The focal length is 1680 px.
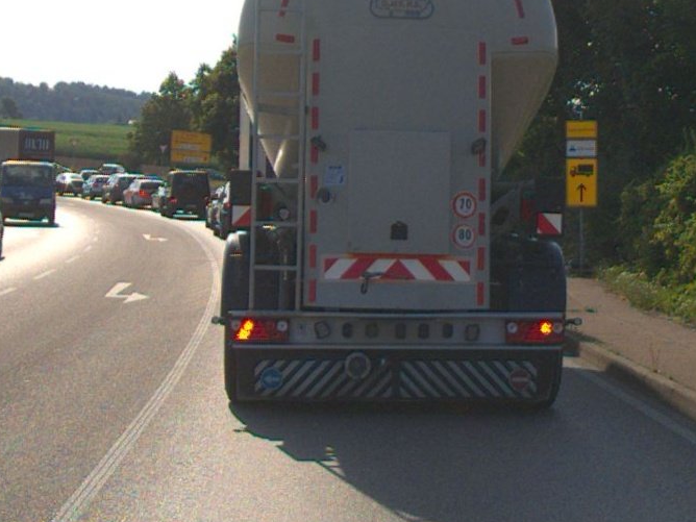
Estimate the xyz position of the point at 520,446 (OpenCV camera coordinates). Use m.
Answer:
(1.13, 1.16, 11.06)

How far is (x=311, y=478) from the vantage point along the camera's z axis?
936 centimetres

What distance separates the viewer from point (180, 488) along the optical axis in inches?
354

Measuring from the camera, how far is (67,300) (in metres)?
23.9

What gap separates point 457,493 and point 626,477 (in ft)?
3.60

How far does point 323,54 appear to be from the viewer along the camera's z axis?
481 inches

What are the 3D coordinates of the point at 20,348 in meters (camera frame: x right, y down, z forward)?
(-3.26, 0.82, 16.94)

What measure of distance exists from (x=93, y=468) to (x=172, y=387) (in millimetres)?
4153

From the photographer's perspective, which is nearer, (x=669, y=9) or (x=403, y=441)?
(x=403, y=441)

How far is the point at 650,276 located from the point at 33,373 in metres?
11.2

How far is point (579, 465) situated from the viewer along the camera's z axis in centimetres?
995

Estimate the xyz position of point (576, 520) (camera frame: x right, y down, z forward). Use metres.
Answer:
(1.11, 1.20, 8.20)

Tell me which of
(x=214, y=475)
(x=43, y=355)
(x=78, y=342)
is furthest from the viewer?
(x=78, y=342)

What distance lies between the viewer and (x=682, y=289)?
23.9m

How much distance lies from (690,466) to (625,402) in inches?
122

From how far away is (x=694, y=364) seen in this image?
1482 centimetres

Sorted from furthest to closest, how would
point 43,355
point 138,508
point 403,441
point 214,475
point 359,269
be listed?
point 43,355
point 359,269
point 403,441
point 214,475
point 138,508

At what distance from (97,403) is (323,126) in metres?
2.60

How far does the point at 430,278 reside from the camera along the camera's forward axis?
11988mm

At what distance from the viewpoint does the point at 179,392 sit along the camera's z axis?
43.6 ft

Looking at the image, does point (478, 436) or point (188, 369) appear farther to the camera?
point (188, 369)

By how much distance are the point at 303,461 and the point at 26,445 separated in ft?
5.95

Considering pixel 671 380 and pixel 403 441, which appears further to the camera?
pixel 671 380
